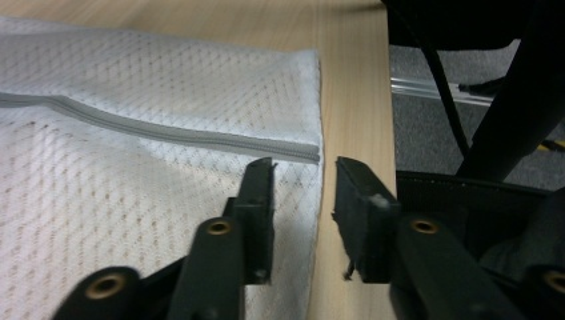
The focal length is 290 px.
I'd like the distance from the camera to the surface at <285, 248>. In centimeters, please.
12.5 centimetres
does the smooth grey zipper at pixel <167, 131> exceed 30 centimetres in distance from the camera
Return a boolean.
false
